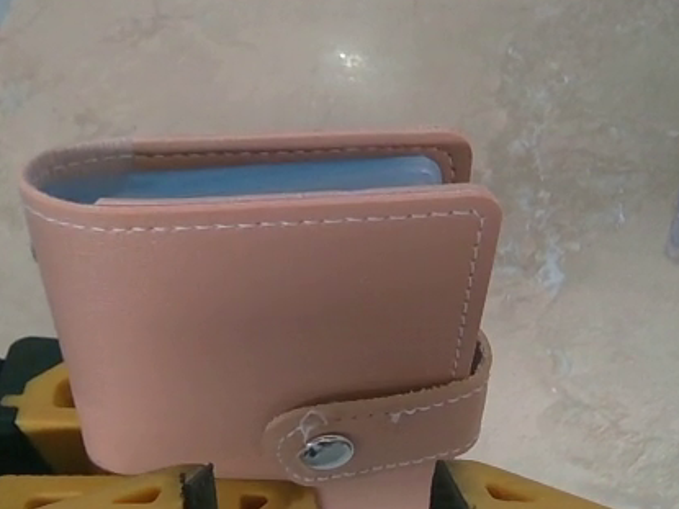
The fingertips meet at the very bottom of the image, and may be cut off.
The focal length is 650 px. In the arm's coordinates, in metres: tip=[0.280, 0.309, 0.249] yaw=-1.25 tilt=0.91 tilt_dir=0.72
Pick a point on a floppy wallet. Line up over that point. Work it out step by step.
Floppy wallet: pixel (282, 336)
Going straight down, the gripper lands at: (418, 493)
Error right in the image ≈ -0.008 m
Error up in the image ≈ 0.024 m
Image right, in the arm's axes = (cos(yaw), sin(yaw)) = (cos(-1.25), sin(-1.25)) = (0.315, -0.949)
Image up, in the arm's axes = (-sin(yaw), cos(yaw)) = (0.949, 0.315)
Move = error right · image right + error up · image up = -0.008 · (0.315, -0.949) + 0.024 · (0.949, 0.315) = (0.020, 0.015) m
Target = tip + move = (0.280, 0.309) + (0.020, 0.015) = (0.300, 0.324) m
Length of the move = √(0.020² + 0.015²) = 0.025 m
Lined up before moving (within 0.02 m)? 0.025 ≥ 0.02, so no
